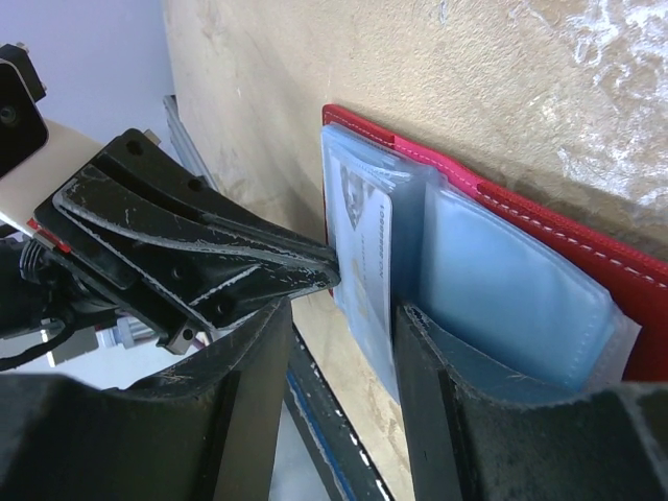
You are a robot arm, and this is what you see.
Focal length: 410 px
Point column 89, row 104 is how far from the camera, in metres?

Its depth is about 0.560 metres.

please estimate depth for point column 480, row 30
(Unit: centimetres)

Depth: 10.4 centimetres.

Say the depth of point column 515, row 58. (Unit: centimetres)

Around 9.8 centimetres.

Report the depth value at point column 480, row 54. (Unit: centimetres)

About 10.6 centimetres.

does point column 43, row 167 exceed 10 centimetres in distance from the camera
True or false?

true

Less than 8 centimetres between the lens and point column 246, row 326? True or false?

false

